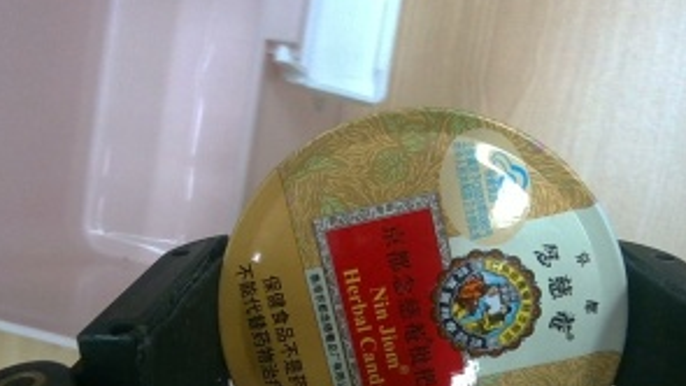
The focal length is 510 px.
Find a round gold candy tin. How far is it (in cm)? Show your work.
Location: (424, 287)
Edges: (222, 306), (624, 306)
Size in pixels = 624 - 222 = 402 px
Physical size ~ 6.9 cm
Depth = focal length * physical size / size in pixels = 510 * 6.9 / 402 = 8.8 cm
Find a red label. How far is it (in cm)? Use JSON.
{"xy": [387, 256], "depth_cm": 8.3}
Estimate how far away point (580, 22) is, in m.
0.237
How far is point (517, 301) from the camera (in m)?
0.084
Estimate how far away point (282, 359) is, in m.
0.087
